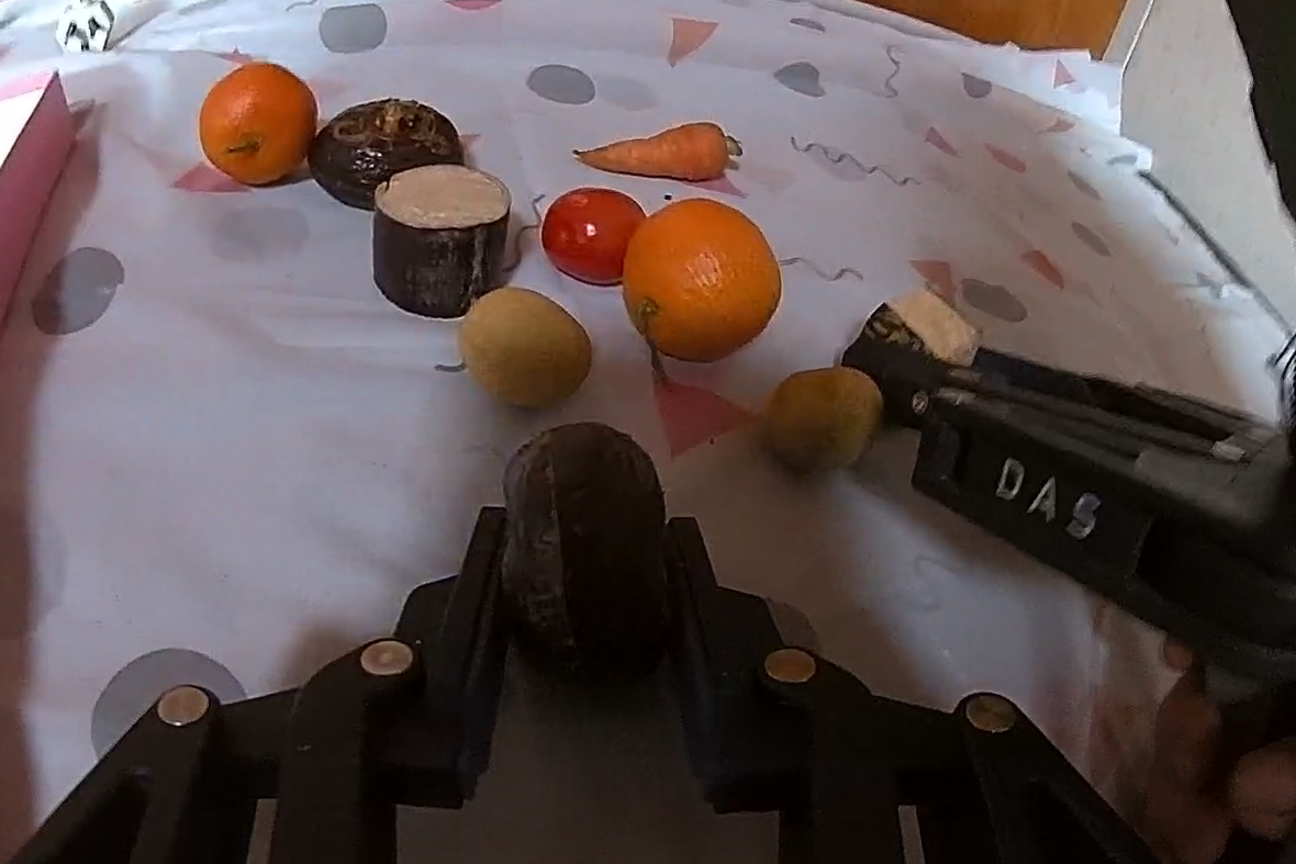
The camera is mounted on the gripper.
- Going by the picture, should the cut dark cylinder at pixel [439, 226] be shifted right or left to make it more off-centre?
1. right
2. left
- 2.
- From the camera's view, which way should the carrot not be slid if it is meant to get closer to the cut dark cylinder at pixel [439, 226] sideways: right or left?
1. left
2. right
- 2.
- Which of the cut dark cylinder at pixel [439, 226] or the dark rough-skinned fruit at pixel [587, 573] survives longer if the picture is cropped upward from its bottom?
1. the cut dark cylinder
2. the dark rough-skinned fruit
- 1.
